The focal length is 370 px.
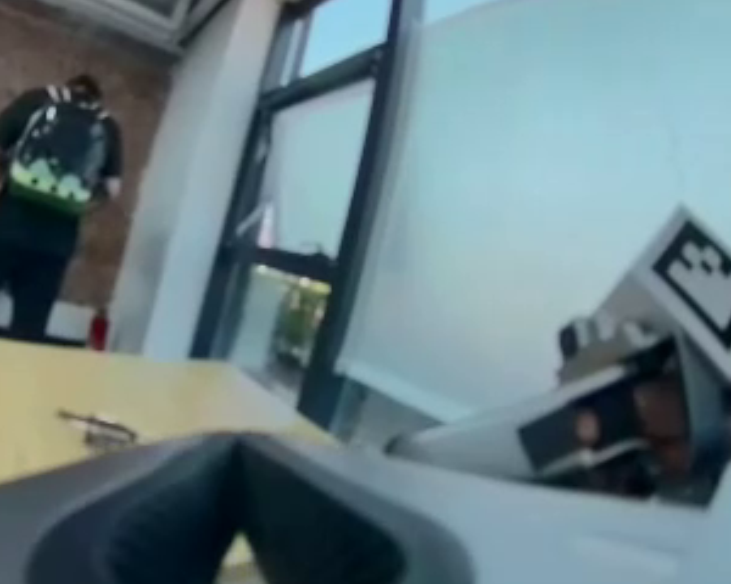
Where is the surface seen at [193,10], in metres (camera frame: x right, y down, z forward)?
(-1.095, -2.050, 1.988)

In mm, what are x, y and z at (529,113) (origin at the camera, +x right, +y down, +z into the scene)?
(493, -484, 1007)

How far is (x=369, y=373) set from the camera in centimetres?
122.5

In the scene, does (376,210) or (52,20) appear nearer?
(376,210)

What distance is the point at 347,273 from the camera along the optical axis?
122.1 cm

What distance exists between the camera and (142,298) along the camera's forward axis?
180.7 cm

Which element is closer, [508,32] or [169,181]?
[508,32]

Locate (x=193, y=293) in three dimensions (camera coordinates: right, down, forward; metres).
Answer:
(-0.877, 0.020, 1.763)

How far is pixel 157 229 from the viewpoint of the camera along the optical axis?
186.1 cm

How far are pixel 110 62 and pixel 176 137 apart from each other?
1.04 metres

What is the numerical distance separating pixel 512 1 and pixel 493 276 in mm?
894

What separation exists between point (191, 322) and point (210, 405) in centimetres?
126.8

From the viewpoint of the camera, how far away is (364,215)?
1230 mm

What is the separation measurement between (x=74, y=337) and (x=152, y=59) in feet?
7.79

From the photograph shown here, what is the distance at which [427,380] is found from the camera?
44.12 inches

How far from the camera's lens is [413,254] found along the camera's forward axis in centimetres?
121.2

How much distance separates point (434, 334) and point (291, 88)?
1.36m

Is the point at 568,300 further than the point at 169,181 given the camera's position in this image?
No

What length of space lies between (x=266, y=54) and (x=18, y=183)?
5.218 feet

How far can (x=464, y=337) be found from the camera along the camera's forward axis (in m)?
1.08

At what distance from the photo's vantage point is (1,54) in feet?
4.48
